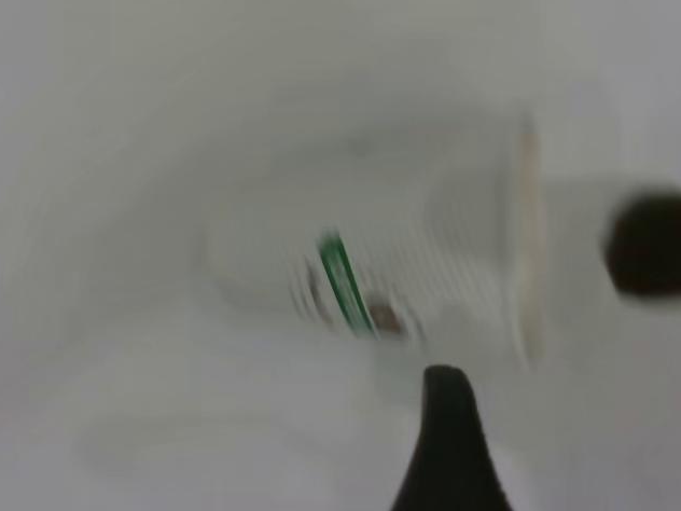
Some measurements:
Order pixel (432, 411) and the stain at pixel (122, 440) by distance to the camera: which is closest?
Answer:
Pixel (432, 411)
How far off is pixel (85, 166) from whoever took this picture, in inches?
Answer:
13.5 inches
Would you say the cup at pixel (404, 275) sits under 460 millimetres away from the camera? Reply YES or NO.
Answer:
YES
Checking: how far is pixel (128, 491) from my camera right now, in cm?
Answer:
33.8 centimetres
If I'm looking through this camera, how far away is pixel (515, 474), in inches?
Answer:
11.5 inches
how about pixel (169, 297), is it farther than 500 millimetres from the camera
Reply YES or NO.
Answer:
NO
